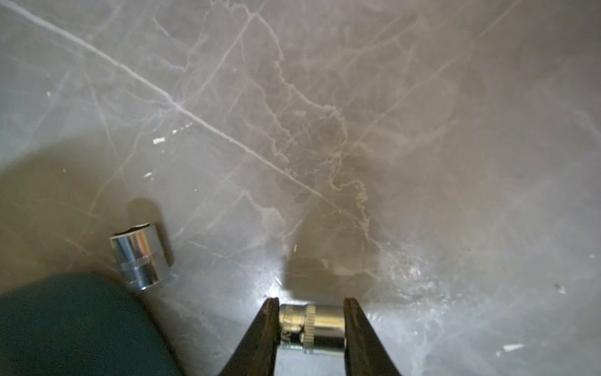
Does the spot at pixel (212, 104) appear deeper in the image than the spot at pixel (260, 360)?
Answer:
Yes
depth from camera for the chrome socket at (312, 325)
Give it in cm. Leave out the unit.
Answer:
8.6
Along the viewing direction, how far away is the spot at pixel (370, 151)? Give it in cm. Leave out the unit.
Answer:
9.0
I want to know how far the spot at pixel (509, 137) is from the camera. Give it in cm. Leave out the unit.
Answer:
8.3
